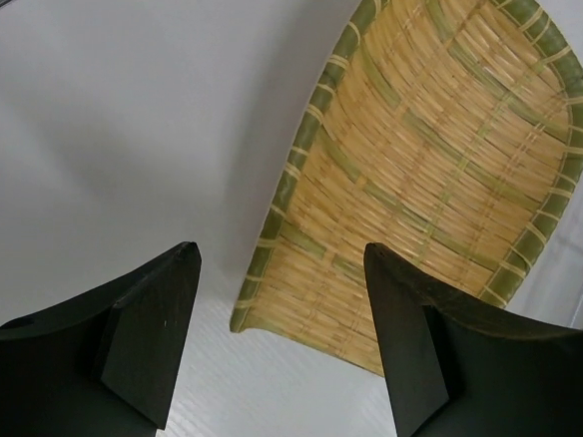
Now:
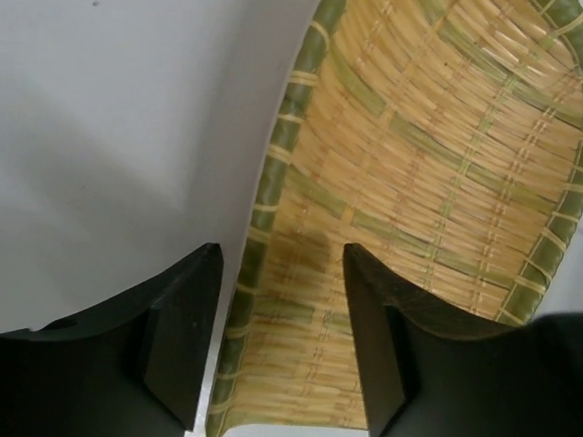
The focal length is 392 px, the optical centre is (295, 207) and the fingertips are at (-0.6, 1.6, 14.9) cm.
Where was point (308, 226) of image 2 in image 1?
[328, 180]
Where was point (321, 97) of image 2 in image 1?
[350, 81]
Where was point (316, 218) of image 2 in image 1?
[336, 176]
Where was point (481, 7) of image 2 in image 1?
[484, 34]
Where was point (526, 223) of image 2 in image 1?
[513, 217]
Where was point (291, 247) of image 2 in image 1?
[313, 192]
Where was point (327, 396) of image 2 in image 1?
[328, 326]
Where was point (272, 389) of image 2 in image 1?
[285, 304]
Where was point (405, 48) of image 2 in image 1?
[420, 58]
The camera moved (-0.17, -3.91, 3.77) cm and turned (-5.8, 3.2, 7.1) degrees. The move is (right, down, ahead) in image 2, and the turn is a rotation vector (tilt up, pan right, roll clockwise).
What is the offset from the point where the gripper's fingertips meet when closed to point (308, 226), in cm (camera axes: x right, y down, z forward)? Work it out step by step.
Match in image 1: (328, 180)
Lens distortion: small
Without the rotation = (328, 180) rotated by (5.8, -3.2, -7.1) degrees = (300, 137)
Disparity in y = 137 - 226 = -89 px
Pixels from centre = 137 - 207 = -70 px
Depth = (focal length * move down - pixels from centre * move ahead) / disparity = (392 * (-3.91) - (-70) * 3.77) / (-89) = (-1532.72 - (-263.9)) / (-89) = -1268.82 / (-89) = 14.3 cm
Right of the camera = (x - centre x) * depth / focal length = (308 - 295) * 14.3 / 392 = 0.5 cm
Down from the camera = (y - centre y) * depth / focal length = (226 - 207) * 14.3 / 392 = 0.7 cm
Offset = (right, down, depth) - fingertips = (0.5, 0.7, 14.3) - (-0.6, 1.6, 14.9) = (1.1, -0.9, -0.6) cm
Would closing now pinch that exact spot? maybe
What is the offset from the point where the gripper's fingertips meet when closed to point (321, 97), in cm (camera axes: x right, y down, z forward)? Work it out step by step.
Match in image 1: (350, 81)
Lens distortion: small
Without the rotation = (350, 81) rotated by (5.8, -3.2, -7.1) degrees = (311, 32)
Disparity in y = 32 - 97 = -65 px
Pixels from centre = 32 - 207 = -175 px
Depth = (focal length * move down - pixels from centre * move ahead) / disparity = (392 * (-3.91) - (-175) * 3.77) / (-65) = (-1532.72 - (-659.75)) / (-65) = -872.97 / (-65) = 13.4 cm
Right of the camera = (x - centre x) * depth / focal length = (321 - 295) * 13.4 / 392 = 0.9 cm
Down from the camera = (y - centre y) * depth / focal length = (97 - 207) * 13.4 / 392 = -3.8 cm
Offset = (right, down, depth) - fingertips = (0.9, -3.8, 13.4) - (-0.6, 1.6, 14.9) = (1.5, -5.4, -1.5) cm
Would closing now pinch that exact spot? no
